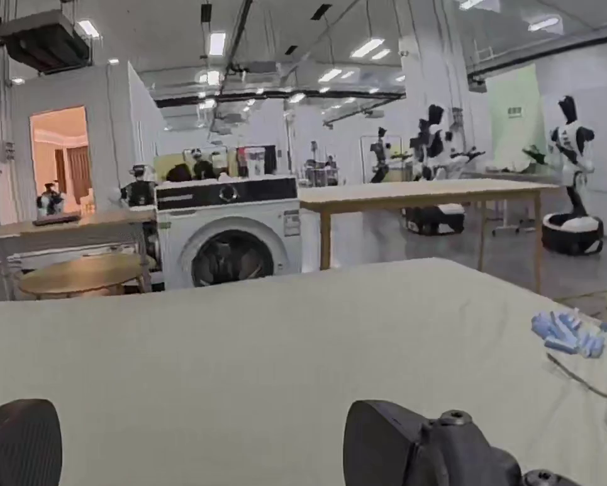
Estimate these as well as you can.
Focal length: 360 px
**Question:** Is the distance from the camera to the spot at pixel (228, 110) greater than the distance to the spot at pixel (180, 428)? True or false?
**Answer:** true

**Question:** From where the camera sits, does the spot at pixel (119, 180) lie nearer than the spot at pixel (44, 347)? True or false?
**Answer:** false

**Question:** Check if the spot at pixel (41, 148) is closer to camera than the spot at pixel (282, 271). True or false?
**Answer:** false

